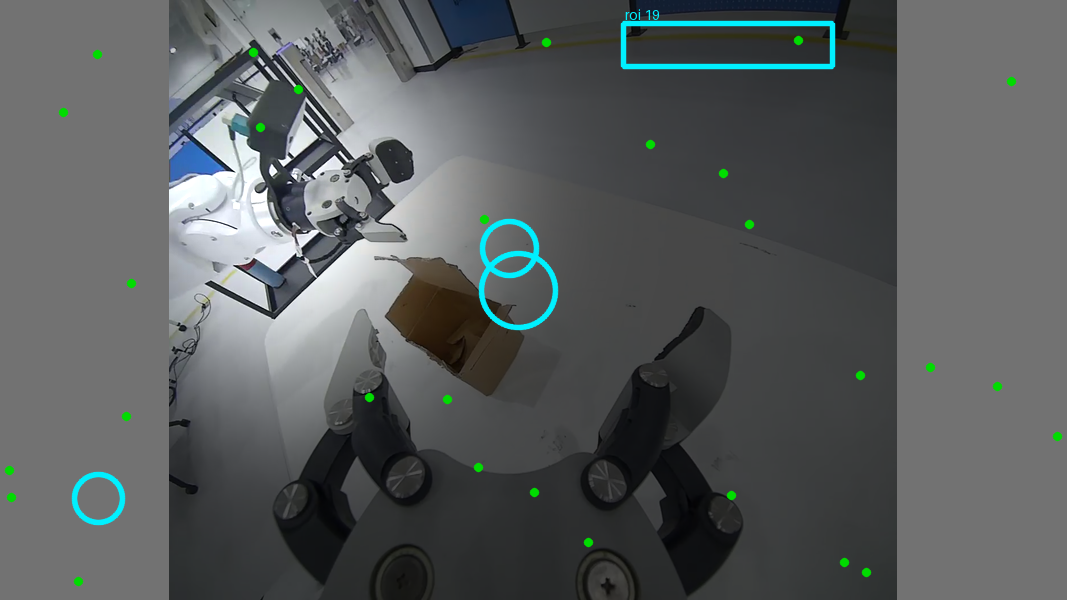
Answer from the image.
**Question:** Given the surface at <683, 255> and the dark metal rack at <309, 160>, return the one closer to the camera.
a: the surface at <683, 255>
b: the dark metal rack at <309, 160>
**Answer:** a

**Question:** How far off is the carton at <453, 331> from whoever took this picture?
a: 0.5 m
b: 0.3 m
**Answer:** b

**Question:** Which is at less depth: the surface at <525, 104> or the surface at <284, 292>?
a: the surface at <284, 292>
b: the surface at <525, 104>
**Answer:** a

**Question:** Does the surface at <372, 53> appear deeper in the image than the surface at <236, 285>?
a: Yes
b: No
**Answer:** a

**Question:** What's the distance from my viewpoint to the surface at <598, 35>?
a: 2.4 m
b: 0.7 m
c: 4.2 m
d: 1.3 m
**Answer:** a

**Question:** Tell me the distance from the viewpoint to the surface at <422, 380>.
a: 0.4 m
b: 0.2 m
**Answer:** a

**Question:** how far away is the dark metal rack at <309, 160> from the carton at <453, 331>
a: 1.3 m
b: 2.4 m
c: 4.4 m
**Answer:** a

